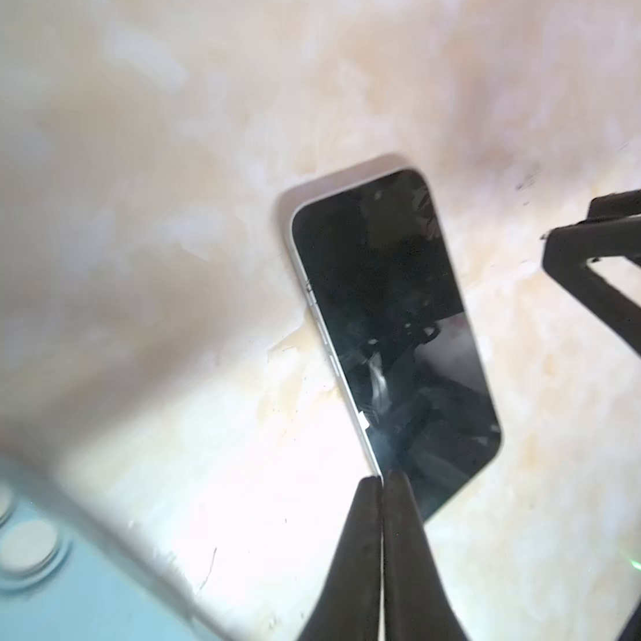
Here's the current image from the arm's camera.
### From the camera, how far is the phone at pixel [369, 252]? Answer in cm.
16.6

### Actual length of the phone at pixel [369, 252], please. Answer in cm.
15.2

